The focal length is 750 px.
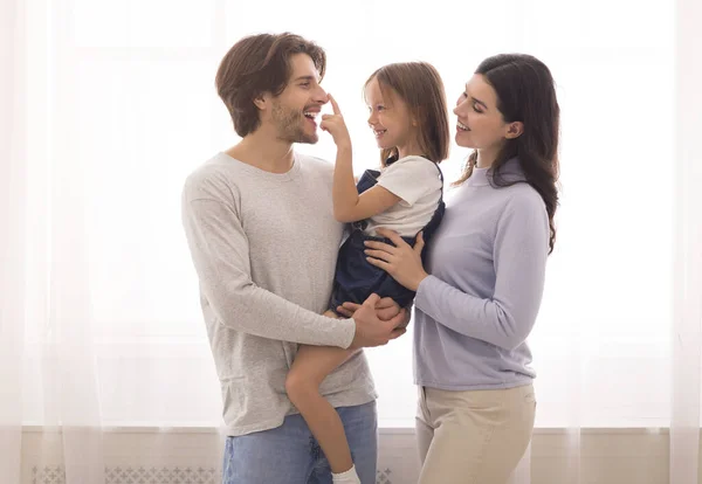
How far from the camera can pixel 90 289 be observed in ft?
8.31

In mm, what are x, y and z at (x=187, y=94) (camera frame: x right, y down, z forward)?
(-556, -504, 2553)

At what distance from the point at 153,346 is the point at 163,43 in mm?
1033

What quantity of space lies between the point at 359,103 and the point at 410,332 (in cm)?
80

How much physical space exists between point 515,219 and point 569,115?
90 centimetres

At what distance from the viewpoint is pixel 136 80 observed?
254 centimetres

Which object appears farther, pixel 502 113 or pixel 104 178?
pixel 104 178

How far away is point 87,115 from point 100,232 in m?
0.40

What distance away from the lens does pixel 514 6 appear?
247 centimetres

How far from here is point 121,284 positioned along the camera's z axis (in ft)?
8.45

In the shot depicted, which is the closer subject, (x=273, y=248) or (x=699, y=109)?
(x=273, y=248)

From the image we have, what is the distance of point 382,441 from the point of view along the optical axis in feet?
8.35

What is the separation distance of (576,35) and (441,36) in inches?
17.1

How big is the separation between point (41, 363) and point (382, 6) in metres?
1.65

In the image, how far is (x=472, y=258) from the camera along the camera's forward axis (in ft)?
5.93

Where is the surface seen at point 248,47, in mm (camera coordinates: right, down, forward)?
(-256, -487, 1874)

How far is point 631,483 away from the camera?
8.36 feet

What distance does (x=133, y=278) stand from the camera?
2.57 m

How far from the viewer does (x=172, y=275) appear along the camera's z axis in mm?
2584

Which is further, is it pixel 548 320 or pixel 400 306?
pixel 548 320

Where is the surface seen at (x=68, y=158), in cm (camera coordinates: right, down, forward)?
(-94, -28, 249)
